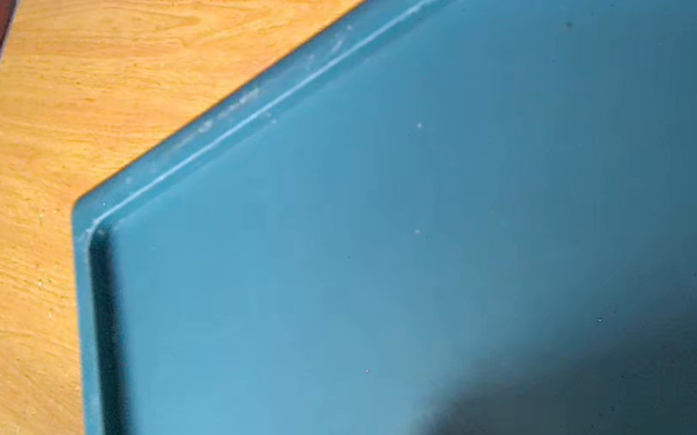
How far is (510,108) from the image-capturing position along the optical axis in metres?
0.103

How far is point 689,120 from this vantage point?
0.088 meters

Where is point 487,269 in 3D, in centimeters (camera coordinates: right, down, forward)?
(2.5, 0.8, 10.0)

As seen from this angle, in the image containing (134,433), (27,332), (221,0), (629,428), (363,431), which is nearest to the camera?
(629,428)

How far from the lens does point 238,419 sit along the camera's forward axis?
0.120 meters

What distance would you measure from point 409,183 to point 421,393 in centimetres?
3.6

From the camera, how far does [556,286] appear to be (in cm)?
9.3

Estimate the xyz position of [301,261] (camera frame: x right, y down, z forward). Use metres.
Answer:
(-0.009, 0.008, 0.120)

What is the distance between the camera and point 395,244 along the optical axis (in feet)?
0.359

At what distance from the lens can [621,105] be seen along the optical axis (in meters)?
0.093

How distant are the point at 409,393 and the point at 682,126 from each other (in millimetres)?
61

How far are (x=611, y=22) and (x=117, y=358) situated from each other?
0.411 ft

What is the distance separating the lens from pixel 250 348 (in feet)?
0.400

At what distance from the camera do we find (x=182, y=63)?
0.501 metres

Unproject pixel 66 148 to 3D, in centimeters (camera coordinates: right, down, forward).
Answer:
(-26.7, -6.3, 56.5)

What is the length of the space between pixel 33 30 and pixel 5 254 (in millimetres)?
230

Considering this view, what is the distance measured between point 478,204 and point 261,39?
38.6 cm

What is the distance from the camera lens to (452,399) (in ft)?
0.323

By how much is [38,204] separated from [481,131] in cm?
56.3

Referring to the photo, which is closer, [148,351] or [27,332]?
[148,351]

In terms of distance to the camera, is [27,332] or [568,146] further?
[27,332]

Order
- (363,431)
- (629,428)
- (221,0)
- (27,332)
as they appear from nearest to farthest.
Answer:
(629,428) → (363,431) → (221,0) → (27,332)

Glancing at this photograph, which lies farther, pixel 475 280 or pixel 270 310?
pixel 270 310
